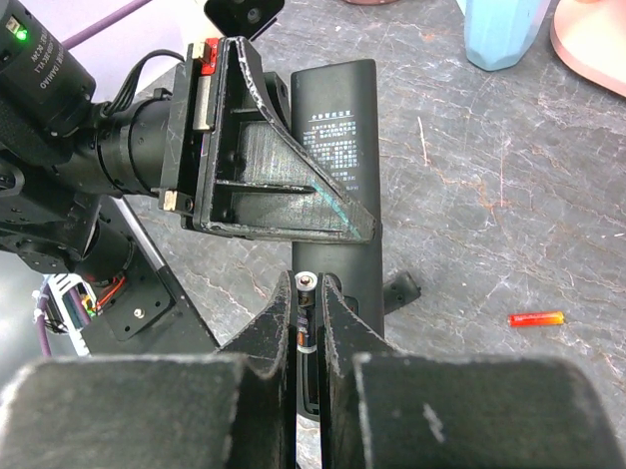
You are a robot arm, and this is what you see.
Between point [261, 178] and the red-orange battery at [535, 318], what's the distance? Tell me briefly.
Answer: Point [261, 178] and the red-orange battery at [535, 318] sit about 27.6 centimetres from each other.
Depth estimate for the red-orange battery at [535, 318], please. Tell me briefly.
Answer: The range from the camera to the red-orange battery at [535, 318] is 33.3 centimetres.
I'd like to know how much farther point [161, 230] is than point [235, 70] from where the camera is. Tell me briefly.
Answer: Relative to the camera, point [161, 230] is deeper than point [235, 70] by 27.0 centimetres.
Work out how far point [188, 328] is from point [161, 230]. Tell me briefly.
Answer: The 3D distance between point [188, 328] and point [161, 230] comes to 13.2 centimetres.
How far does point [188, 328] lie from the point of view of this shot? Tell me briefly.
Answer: In camera coordinates, point [188, 328] has a depth of 40.3 centimetres.
